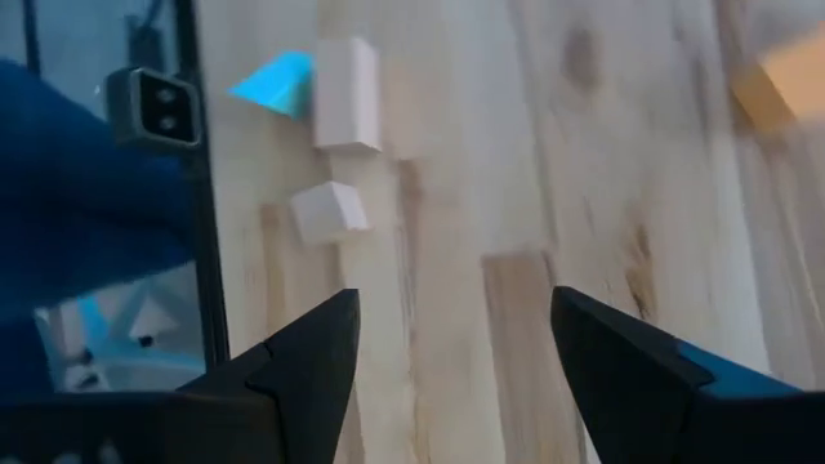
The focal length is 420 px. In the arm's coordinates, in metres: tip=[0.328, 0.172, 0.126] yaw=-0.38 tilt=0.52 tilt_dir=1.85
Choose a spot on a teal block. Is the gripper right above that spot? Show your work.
Teal block: pixel (276, 88)
Spot straight below the gripper: (519, 277)
Gap right in the picture ≈ -0.132 m
Gap up in the picture ≈ 0.109 m
Picture right, in the arm's axes = (cos(yaw), sin(yaw)) = (cos(-0.38), sin(-0.38)) = (0.929, -0.371)
Picture up, in the arm's axes = (-sin(yaw), cos(yaw)) = (0.371, 0.929)
Move = gap right × picture right + gap up × picture up = -0.132 × (0.929, -0.371) + 0.109 × (0.371, 0.929) = (-0.082, 0.150) m
Goal = tip + move = (0.328, 0.172) + (-0.082, 0.150) = (0.246, 0.322) m
Distance to move = √((-0.082)² + 0.150²) = 0.171 m
Lined up (within 0.02 m)? 0.171 ≥ 0.02, so no
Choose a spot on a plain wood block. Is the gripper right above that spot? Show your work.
Plain wood block: pixel (348, 133)
Spot straight below the gripper: (519, 277)
Gap right in the picture ≈ -0.088 m
Gap up in the picture ≈ 0.080 m
Picture right, in the arm's axes = (cos(yaw), sin(yaw)) = (cos(-0.38), sin(-0.38)) = (0.929, -0.371)
Picture up, in the arm's axes = (-sin(yaw), cos(yaw)) = (0.371, 0.929)
Move = gap right × picture right + gap up × picture up = -0.088 × (0.929, -0.371) + 0.080 × (0.371, 0.929) = (-0.052, 0.107) m
Goal = tip + move = (0.328, 0.172) + (-0.052, 0.107) = (0.276, 0.279) m
Distance to move = √((-0.052)² + 0.107²) = 0.119 m
Lined up (within 0.02 m)? 0.119 ≥ 0.02, so no
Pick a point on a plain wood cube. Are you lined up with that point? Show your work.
Plain wood cube: pixel (328, 206)
Spot straight below the gripper: (519, 277)
Gap right in the picture ≈ -0.105 m
Gap up in the picture ≈ 0.040 m
Picture right, in the arm's axes = (cos(yaw), sin(yaw)) = (cos(-0.38), sin(-0.38)) = (0.929, -0.371)
Picture up, in the arm's axes = (-sin(yaw), cos(yaw)) = (0.371, 0.929)
Move = gap right × picture right + gap up × picture up = -0.105 × (0.929, -0.371) + 0.040 × (0.371, 0.929) = (-0.083, 0.076) m
Goal = tip + move = (0.328, 0.172) + (-0.083, 0.076) = (0.245, 0.248) m
Distance to move = √((-0.083)² + 0.076²) = 0.113 m
Lined up (within 0.02 m)? 0.113 ≥ 0.02, so no
